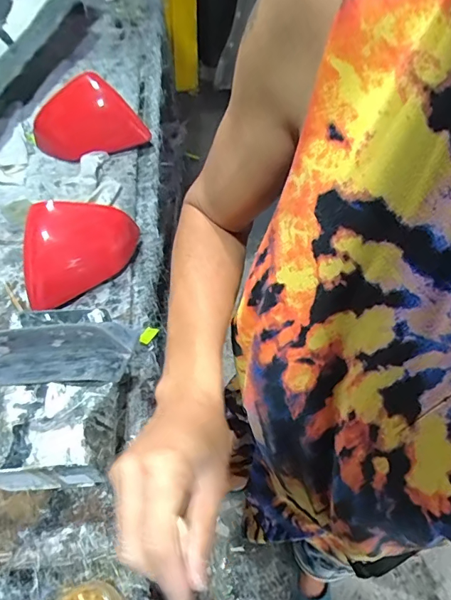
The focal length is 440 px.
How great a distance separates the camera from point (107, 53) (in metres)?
1.131

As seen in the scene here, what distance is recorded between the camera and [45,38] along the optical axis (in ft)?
3.332

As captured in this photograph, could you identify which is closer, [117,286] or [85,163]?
[117,286]

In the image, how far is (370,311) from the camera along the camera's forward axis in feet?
0.854

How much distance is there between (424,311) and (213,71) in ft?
7.934

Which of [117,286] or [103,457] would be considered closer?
[103,457]

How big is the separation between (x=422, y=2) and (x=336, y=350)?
0.187m

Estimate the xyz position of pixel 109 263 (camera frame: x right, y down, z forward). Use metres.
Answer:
(-0.213, -0.065, 0.810)

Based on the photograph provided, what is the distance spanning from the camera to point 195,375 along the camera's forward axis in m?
0.331

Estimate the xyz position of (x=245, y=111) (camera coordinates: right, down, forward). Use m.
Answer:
(0.013, -0.127, 0.312)

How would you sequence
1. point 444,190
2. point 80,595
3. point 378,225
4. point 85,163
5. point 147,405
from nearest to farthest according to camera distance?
point 444,190
point 378,225
point 80,595
point 147,405
point 85,163

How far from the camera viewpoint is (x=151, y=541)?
0.230m

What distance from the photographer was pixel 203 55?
7.289 feet

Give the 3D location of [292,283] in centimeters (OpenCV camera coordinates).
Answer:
(4.6, -1.1, 30.9)

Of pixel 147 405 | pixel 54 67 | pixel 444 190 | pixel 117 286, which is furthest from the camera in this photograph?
pixel 54 67

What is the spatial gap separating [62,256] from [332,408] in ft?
1.951

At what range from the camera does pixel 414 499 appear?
11.14 inches

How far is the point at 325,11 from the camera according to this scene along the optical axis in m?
0.230

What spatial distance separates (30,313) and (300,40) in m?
0.549

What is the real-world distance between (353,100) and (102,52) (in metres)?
1.083

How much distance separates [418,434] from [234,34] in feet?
7.350

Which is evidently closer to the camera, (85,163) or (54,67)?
(85,163)

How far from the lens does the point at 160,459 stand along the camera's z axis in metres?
0.249
